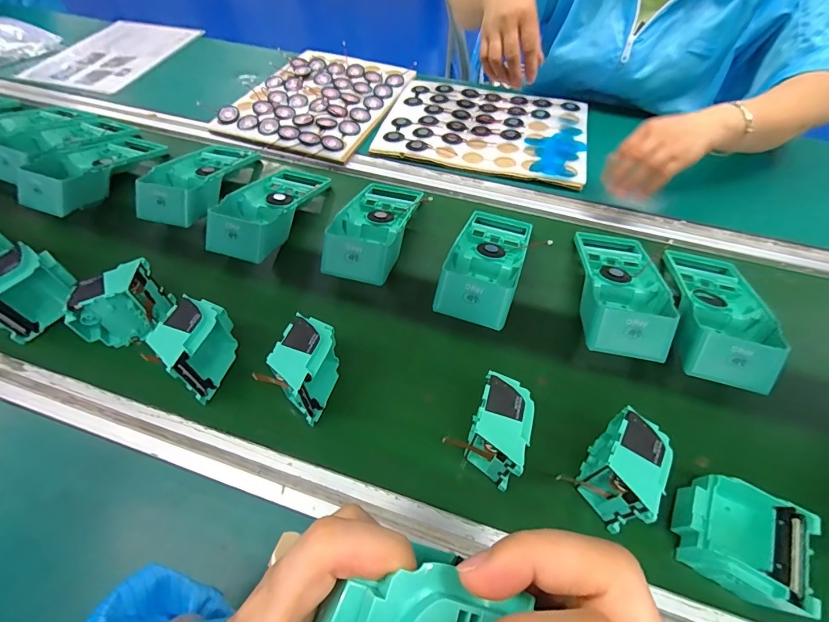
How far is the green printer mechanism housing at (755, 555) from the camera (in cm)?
31.3
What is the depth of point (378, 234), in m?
0.475
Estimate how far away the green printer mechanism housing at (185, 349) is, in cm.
38.3
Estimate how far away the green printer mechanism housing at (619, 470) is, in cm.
32.1
